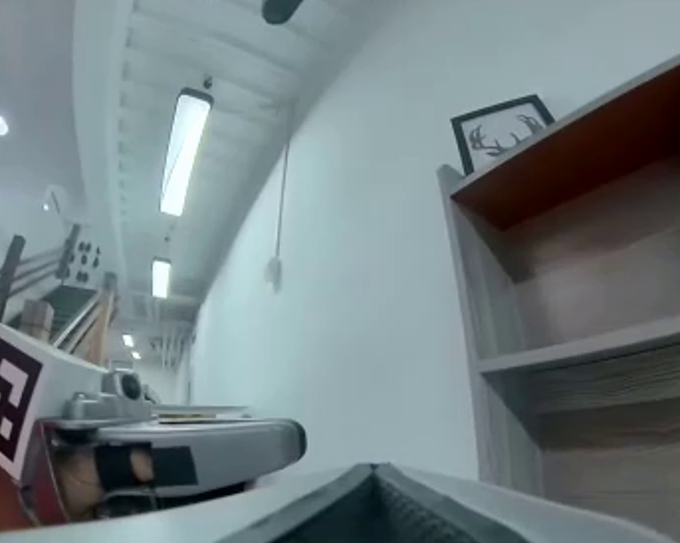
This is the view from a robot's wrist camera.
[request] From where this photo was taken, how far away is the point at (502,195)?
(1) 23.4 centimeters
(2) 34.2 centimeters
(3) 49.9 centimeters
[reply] 2
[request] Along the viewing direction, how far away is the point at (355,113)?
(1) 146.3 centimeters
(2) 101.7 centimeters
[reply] 2
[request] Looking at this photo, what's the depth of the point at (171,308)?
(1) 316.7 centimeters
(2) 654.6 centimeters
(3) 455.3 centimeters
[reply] 3
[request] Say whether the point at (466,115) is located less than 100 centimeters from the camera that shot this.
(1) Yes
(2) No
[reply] 1
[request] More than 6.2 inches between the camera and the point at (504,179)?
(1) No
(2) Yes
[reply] 2
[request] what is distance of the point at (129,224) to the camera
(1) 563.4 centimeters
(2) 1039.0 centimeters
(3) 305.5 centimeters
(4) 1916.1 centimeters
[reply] 3
